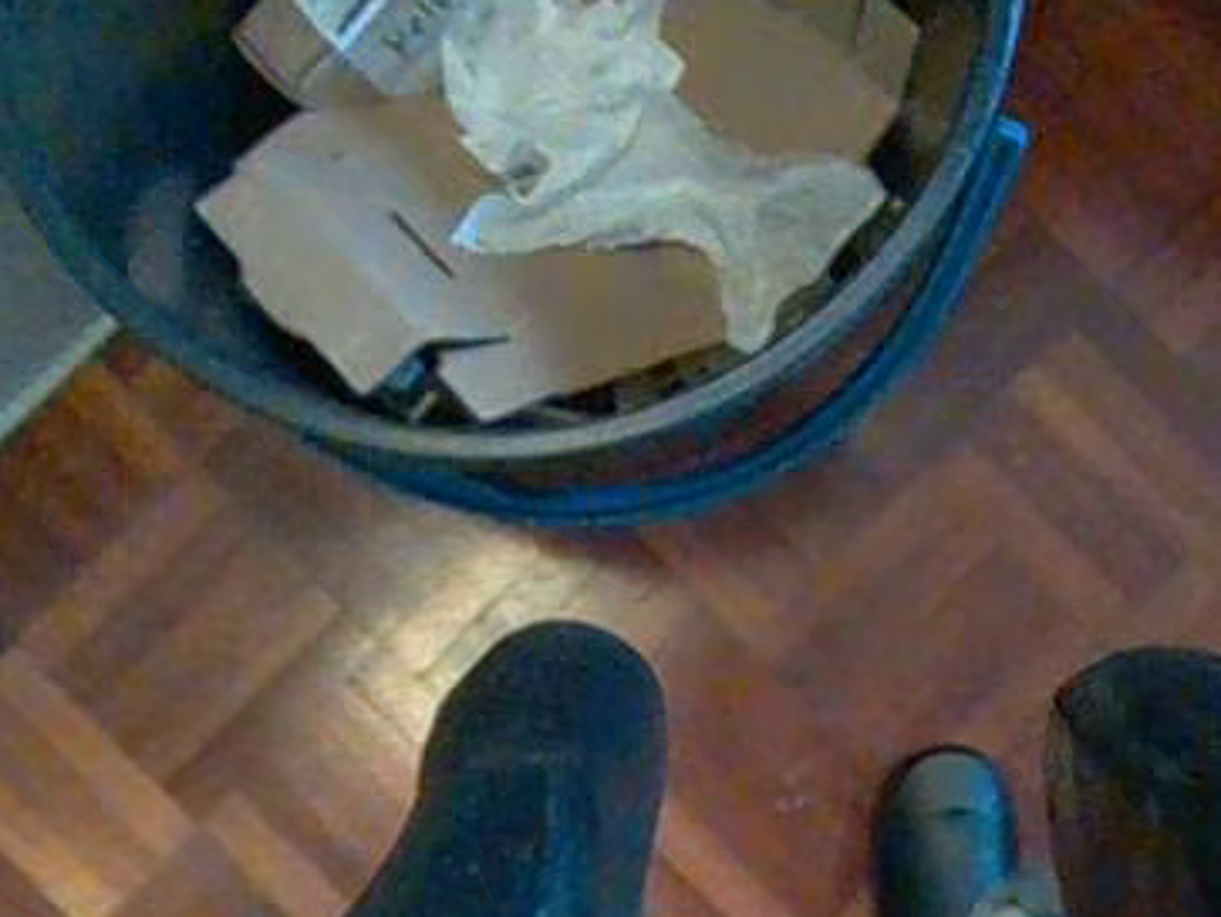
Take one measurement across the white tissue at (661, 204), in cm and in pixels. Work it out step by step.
Actual size ≈ 14.9 cm
Endpoints: (465, 24), (778, 311)
Size in the image = √((778 − 465)² + (311 − 24)²) = 425 px
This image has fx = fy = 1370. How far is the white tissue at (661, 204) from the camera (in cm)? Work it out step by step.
Depth = focal length × actual size / size in the image = 1370 × 14.9 / 425 = 48.0 cm
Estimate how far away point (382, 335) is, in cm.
43.1
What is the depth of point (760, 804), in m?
0.65
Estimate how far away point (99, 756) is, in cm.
62.9
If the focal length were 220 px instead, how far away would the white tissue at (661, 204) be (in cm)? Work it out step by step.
Depth = focal length × actual size / size in the image = 220 × 14.9 / 425 = 7.7 cm
